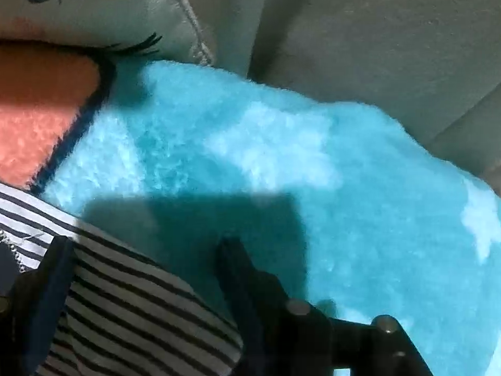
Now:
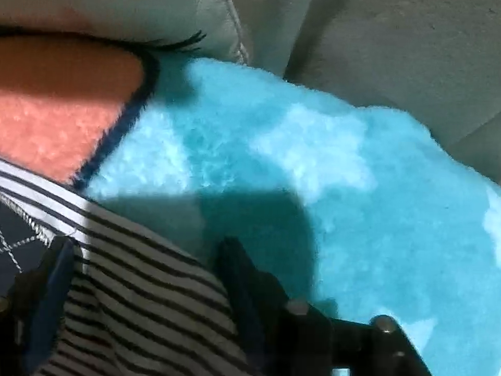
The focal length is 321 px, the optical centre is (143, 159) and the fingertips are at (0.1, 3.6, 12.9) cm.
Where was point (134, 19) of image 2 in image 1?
[85, 25]
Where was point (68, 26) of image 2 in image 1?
[22, 35]
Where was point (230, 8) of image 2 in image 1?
[185, 8]
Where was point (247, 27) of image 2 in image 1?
[209, 27]
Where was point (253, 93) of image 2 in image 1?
[210, 93]
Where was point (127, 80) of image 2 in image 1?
[83, 85]
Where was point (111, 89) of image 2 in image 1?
[67, 94]
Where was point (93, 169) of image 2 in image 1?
[48, 174]
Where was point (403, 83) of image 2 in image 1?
[373, 77]
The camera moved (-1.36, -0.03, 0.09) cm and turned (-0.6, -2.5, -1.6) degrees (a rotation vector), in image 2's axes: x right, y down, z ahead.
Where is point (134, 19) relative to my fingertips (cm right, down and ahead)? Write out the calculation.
In image 1: (85, 25)
Lens distortion: too large to triangulate
Estimated depth ≈ 12.6 cm
Right of the camera ≈ -0.4 cm
Down from the camera ≈ -5.9 cm
Offset = (right, down, depth) - fingertips = (-0.4, -5.9, 12.6) - (0.1, 3.6, 12.9) = (-0.5, -9.5, -0.3) cm
Between the fingers? no
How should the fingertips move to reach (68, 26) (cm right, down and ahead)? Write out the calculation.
In image 1: (22, 35)
Lens distortion: too large to triangulate
Estimated depth ≈ 14.2 cm
Right of the camera ≈ -3.6 cm
Down from the camera ≈ -6.4 cm
Offset = (right, down, depth) - fingertips = (-3.6, -6.4, 14.2) - (0.1, 3.6, 12.9) = (-3.7, -10.0, 1.3) cm
Between the fingers? no
